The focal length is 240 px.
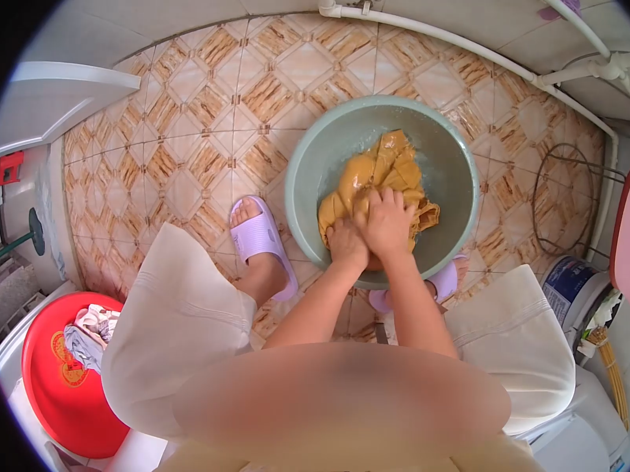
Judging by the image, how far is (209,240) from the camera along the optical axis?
1.949 ft

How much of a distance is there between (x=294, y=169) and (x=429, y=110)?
0.246m

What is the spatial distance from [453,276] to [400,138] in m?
0.340

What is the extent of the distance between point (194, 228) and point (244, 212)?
179mm

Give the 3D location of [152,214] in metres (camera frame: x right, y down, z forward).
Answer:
(-0.476, -0.064, 0.587)

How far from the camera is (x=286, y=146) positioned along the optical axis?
0.499 m

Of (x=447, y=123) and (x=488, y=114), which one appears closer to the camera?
(x=447, y=123)

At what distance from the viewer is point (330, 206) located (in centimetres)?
47.6

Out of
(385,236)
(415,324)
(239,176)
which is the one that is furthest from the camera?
(239,176)

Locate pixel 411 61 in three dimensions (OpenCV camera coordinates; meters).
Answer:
(0.197, -0.387, 0.395)

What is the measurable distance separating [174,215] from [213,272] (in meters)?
0.358

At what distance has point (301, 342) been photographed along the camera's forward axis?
11.98 inches

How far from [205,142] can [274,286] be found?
1.235 ft

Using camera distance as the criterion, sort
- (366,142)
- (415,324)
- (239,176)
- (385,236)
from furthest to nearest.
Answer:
(239,176)
(366,142)
(385,236)
(415,324)

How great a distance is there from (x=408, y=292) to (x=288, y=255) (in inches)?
12.60

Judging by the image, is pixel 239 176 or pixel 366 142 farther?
pixel 239 176

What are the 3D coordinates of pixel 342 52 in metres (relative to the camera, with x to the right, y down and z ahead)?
(0.048, -0.397, 0.410)

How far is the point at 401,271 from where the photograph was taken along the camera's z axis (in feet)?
1.170

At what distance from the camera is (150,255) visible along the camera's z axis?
23.5cm

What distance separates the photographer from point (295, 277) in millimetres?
581

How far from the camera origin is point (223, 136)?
498 millimetres

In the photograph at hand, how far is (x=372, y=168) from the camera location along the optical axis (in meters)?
0.459
